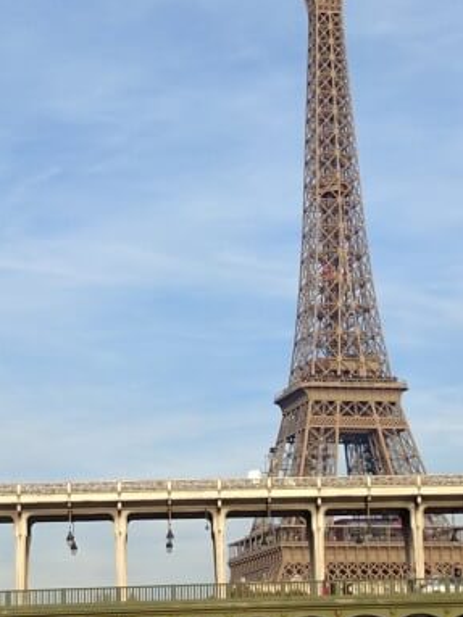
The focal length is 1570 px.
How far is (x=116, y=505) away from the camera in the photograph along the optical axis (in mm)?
77441

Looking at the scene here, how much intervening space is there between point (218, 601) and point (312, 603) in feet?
13.4

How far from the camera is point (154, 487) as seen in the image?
7731 cm

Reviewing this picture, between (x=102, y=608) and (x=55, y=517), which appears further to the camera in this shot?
(x=55, y=517)

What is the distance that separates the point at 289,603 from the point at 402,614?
195 inches

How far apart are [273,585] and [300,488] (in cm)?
516

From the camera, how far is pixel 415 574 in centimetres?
7809

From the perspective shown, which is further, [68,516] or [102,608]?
[68,516]

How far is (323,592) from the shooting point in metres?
75.1

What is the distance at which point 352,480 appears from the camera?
3114 inches

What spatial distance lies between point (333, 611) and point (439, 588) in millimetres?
9447

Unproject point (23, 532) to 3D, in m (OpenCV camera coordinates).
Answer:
(-10.27, 11.07, 77.15)

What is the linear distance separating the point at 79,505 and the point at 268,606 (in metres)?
13.1

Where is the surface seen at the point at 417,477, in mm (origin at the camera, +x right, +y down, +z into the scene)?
(9431, 8613, 79837)

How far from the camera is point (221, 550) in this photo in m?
77.5

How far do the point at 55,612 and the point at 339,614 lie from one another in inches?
486

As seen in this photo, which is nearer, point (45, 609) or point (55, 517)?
point (45, 609)

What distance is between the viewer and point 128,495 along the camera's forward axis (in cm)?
7703

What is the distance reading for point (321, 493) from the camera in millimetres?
78803

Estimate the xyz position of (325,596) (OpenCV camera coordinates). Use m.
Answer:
(4.08, 12.59, 68.27)

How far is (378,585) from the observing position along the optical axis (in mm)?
75423
